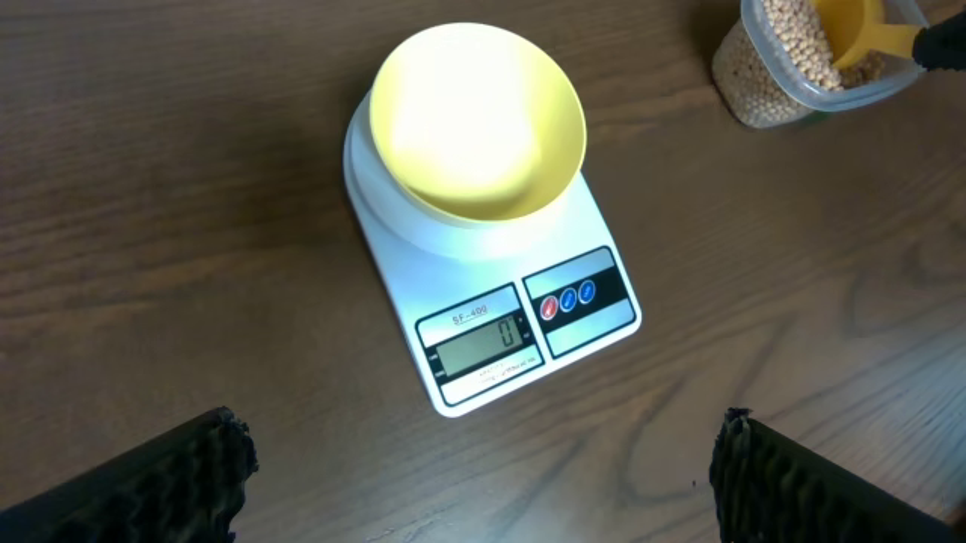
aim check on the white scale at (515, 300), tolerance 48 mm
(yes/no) no
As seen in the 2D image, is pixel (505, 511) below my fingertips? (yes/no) yes
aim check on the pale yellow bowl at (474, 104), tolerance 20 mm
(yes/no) no
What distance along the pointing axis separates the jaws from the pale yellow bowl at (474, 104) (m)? 0.249 m
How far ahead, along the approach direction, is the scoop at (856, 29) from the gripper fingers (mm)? 329 mm
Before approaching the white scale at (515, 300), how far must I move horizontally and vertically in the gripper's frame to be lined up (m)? right 0.018 m; down 0.079 m
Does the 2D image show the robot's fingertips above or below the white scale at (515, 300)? below
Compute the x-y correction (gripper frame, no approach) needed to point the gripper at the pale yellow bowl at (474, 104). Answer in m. left 0.007 m; up 0.031 m
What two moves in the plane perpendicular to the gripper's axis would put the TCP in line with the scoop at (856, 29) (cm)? right 27.2 cm; up 7.6 cm
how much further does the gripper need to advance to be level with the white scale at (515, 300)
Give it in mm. 197 mm
